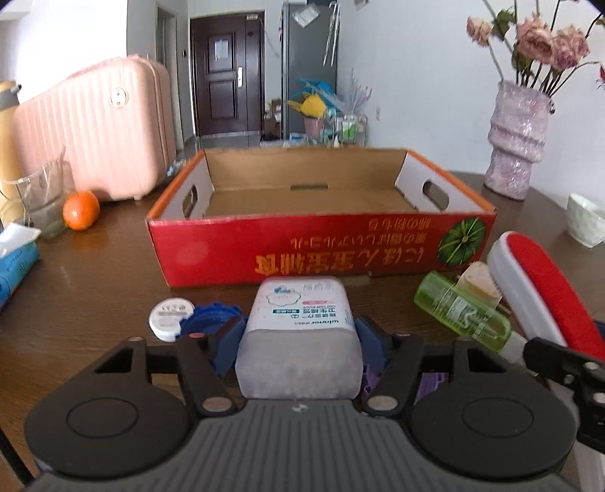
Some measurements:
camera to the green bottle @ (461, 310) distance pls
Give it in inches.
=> 7.4
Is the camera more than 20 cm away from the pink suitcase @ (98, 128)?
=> yes
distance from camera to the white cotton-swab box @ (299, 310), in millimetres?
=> 151
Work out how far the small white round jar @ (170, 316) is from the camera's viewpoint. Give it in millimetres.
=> 204
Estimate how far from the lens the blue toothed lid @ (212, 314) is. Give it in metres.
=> 0.195
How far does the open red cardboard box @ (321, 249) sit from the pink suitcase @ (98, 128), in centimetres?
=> 38.4
